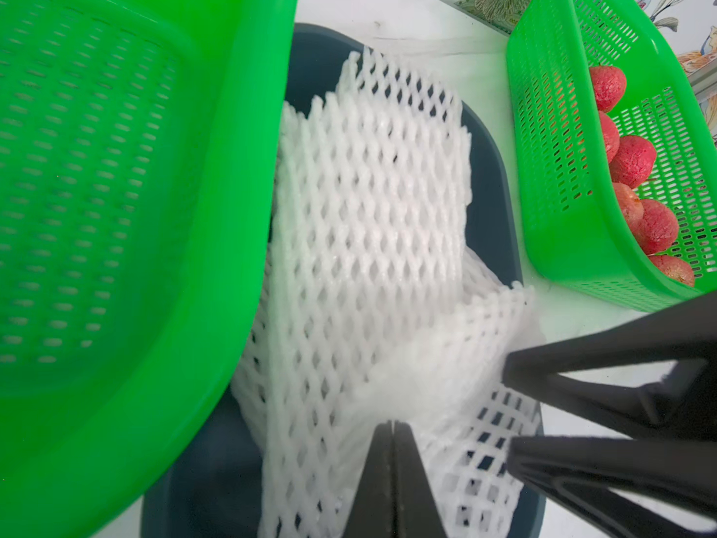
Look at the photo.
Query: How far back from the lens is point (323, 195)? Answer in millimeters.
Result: 126 mm.
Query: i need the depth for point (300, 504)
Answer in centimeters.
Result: 10.9 cm.
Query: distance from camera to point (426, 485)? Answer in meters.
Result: 0.070 m.
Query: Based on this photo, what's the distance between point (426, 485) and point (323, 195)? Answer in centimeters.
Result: 9.3 cm.
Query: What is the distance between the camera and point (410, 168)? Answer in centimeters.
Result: 13.7 cm.
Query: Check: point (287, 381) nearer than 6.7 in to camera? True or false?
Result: True.
